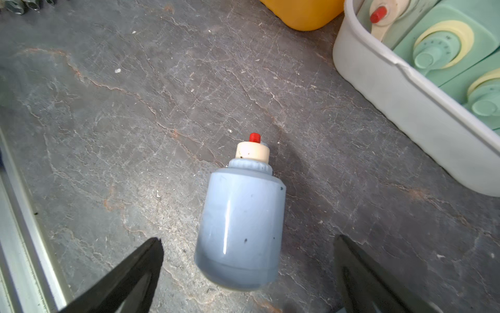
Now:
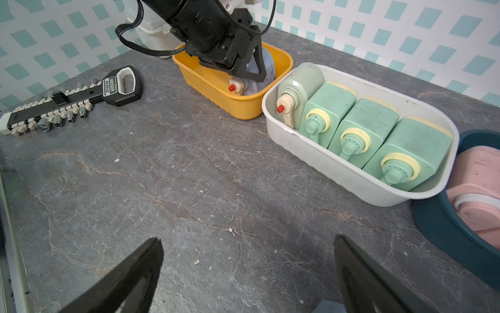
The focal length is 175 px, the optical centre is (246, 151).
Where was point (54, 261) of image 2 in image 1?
[59, 186]
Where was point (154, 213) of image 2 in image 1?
[169, 149]
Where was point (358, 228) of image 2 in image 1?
[435, 213]
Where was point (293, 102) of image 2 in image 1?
[406, 4]
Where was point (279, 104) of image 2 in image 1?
[377, 5]
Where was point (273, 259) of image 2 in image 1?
[317, 231]
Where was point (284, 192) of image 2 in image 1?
[342, 149]
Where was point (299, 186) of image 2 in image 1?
[364, 145]
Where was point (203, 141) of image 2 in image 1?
[234, 58]
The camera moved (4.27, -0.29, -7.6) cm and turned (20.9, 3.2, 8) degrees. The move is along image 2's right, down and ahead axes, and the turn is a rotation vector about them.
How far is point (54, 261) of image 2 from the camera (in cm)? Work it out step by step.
Same point in image 1: (59, 186)
Lens distortion: small, but non-square pixels can throw off triangulation
Depth by eye ≈ 23.2 cm
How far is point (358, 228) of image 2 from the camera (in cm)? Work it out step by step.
Same point in image 1: (435, 213)
Lens distortion: small, but non-square pixels can throw off triangulation
Depth by eye ≈ 23.6 cm
